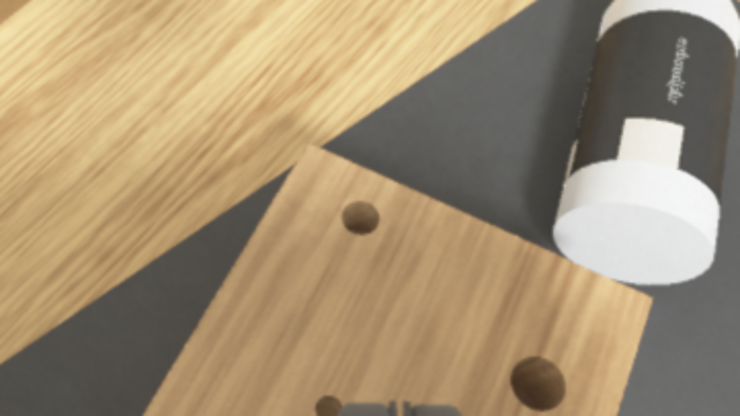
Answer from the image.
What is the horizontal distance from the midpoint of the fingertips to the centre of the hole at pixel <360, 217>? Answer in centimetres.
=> 7 centimetres
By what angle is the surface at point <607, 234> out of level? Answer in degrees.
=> 90 deg
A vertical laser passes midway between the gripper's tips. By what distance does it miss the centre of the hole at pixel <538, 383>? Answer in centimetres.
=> 5 centimetres
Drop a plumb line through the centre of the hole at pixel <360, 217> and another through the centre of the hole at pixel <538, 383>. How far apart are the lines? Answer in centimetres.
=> 6 centimetres
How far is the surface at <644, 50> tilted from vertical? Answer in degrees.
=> 58 deg
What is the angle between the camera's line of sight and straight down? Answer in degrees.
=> 29 deg
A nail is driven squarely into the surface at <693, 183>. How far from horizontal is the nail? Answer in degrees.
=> 69 deg
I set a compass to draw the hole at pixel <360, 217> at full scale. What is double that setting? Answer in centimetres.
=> 1 centimetre
